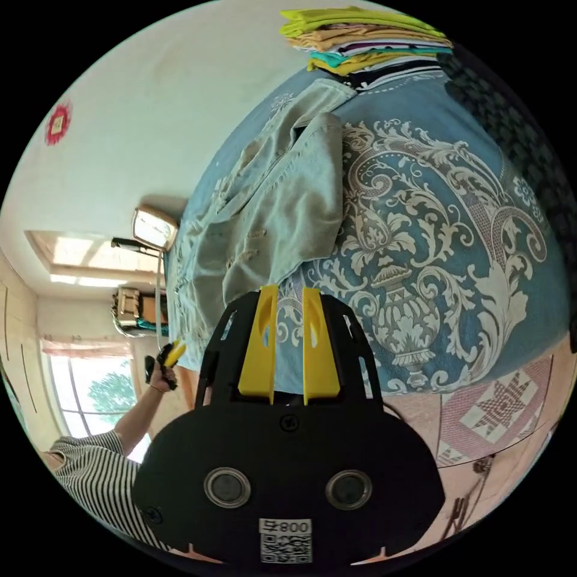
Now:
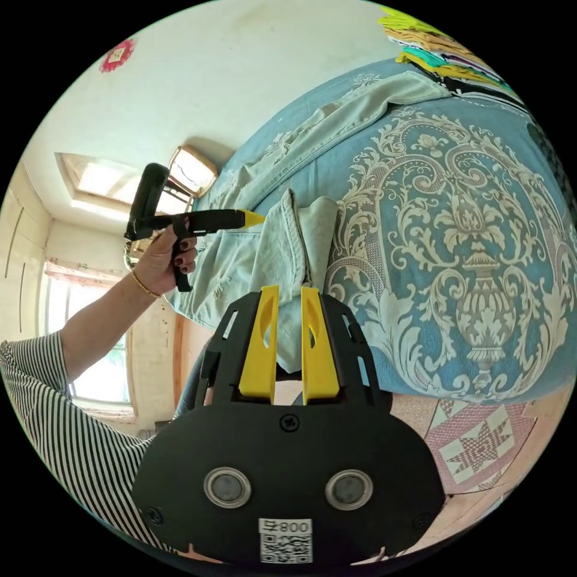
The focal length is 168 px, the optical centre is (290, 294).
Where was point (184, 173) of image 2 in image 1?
[148, 232]
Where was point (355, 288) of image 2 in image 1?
[293, 324]
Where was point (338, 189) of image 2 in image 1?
[268, 233]
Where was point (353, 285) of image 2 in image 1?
[292, 322]
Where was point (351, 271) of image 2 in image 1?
[288, 310]
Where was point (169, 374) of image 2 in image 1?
hidden
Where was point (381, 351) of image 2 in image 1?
hidden
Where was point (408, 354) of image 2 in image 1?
hidden
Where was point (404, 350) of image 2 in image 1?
hidden
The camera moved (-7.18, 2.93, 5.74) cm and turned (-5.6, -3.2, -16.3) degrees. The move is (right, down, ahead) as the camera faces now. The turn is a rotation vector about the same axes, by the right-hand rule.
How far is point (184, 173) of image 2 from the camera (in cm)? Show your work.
Same point in image 1: (148, 232)
Lens distortion: too large to triangulate
Estimated depth ~ 87.9 cm
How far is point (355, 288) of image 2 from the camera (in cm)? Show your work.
Same point in image 1: (293, 324)
Lens distortion: small
Without the rotation = (293, 324) rotated by (5.6, 3.2, 16.3) degrees = (296, 308)
Shift in x = 296 - 355 = -59 px
Pixels from centre = 296 - 290 = 6 px
Depth = (focal length * move right - pixels from centre * move ahead) / shift = (168 * (-7.18) - 6 * 5.74) / (-59) = (-1206.24 - 34.44) / (-59) = -1240.68 / (-59) = 21.0 cm
